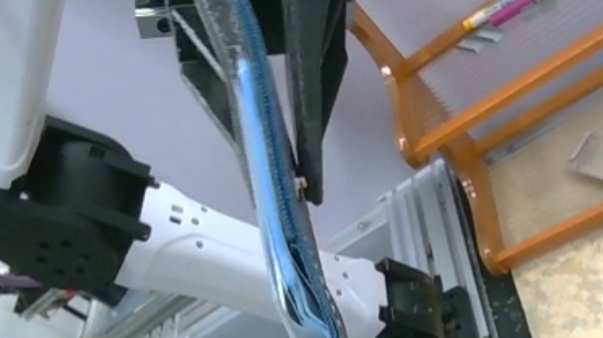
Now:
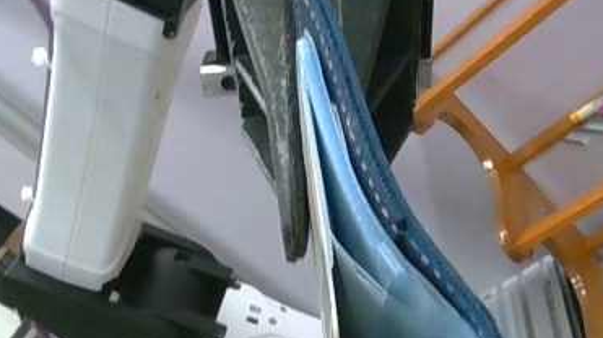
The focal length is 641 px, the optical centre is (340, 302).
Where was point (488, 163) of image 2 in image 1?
[386, 69]
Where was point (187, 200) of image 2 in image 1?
[74, 105]
